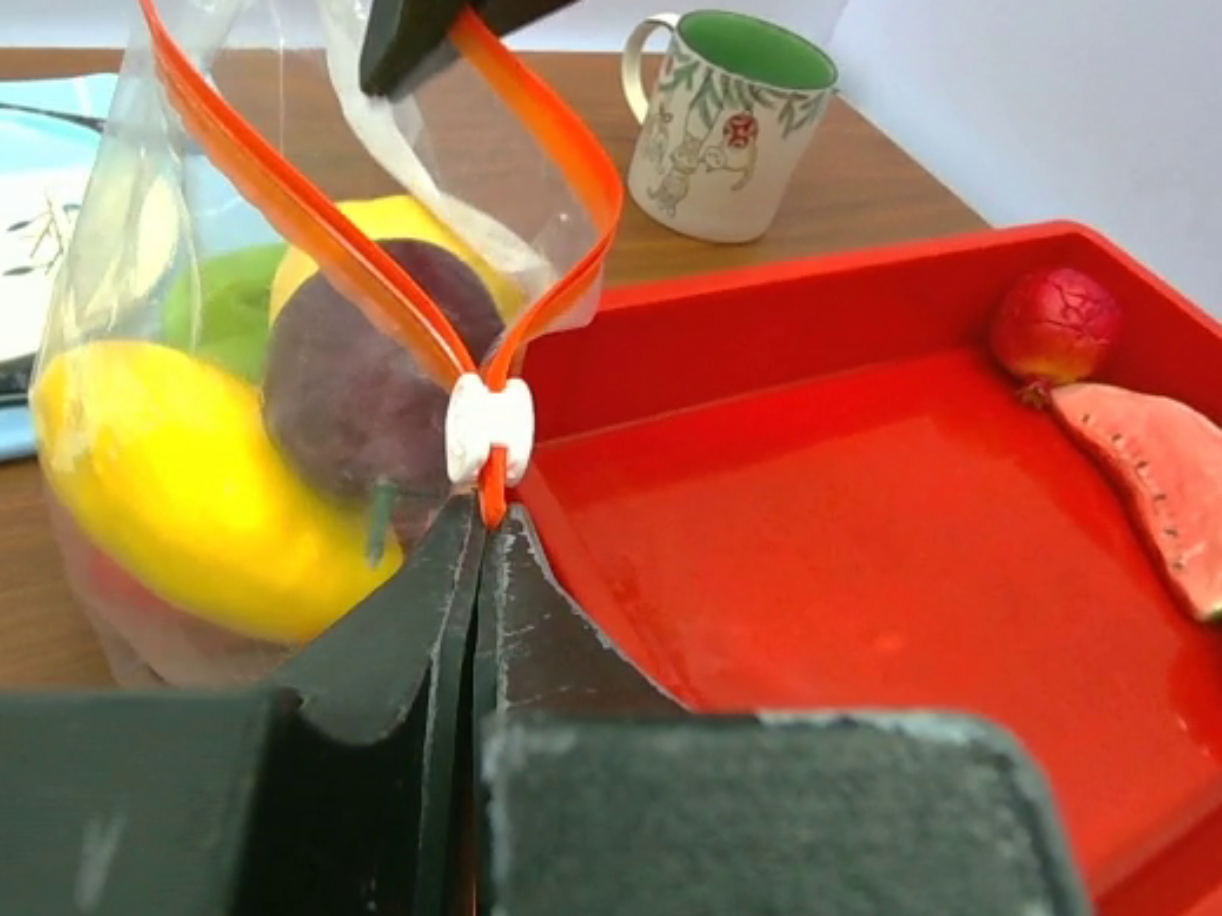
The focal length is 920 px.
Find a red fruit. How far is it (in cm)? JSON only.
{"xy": [1056, 326], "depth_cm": 50.6}
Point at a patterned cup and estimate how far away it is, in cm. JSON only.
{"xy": [731, 114], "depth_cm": 53.0}
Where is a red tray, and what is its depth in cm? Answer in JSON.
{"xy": [794, 490], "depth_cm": 43.9}
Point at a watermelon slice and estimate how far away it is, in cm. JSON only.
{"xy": [1197, 490], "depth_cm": 46.2}
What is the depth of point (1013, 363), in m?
0.529
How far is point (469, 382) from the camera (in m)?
0.136
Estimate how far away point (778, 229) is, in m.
0.619
